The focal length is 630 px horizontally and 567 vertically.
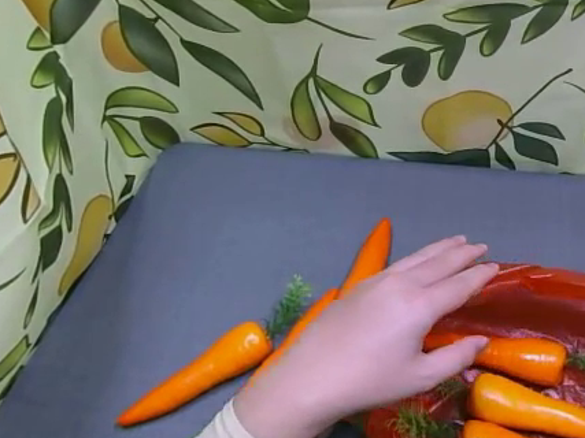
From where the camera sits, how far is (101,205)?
2.344 ft

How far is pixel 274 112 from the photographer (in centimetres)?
79.5

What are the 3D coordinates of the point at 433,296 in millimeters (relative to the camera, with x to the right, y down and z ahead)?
(101, 62, 458)

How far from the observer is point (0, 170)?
1.553 feet

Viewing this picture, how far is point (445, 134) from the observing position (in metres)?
0.756

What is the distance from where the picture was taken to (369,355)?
17.55 inches

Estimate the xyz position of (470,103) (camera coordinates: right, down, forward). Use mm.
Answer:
(202, -145, 698)

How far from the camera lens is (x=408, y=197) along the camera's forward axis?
77.4 cm

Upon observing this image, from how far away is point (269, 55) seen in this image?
0.699 m

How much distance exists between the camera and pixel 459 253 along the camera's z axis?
50.8 centimetres

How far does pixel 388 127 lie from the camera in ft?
2.514
